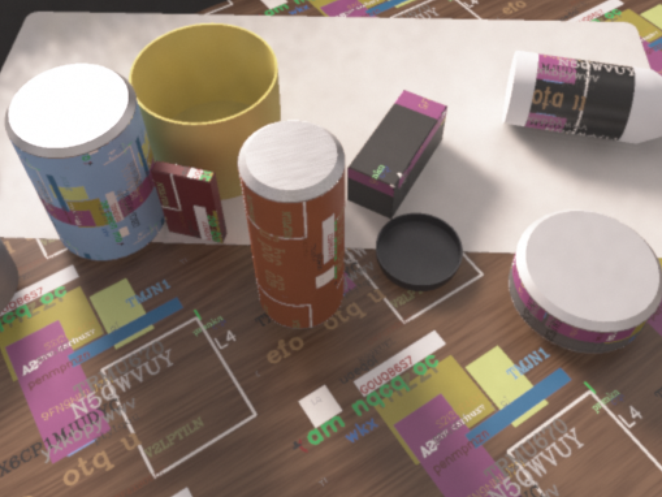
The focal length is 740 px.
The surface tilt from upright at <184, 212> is 0°.
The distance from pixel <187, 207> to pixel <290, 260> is 10.8 cm.
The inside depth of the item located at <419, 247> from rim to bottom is 0.7 cm.
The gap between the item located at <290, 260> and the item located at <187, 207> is 3.8 cm.
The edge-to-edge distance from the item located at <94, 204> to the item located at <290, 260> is 7.9 cm.
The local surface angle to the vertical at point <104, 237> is 0°.
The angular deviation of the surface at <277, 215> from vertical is 0°.
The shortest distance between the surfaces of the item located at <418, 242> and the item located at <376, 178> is 0.5 cm.
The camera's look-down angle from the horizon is 56°.
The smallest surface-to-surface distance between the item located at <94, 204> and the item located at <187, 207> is 0.4 cm.
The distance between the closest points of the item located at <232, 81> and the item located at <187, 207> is 2.0 cm.
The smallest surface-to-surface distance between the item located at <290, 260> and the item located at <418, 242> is 2.6 cm.
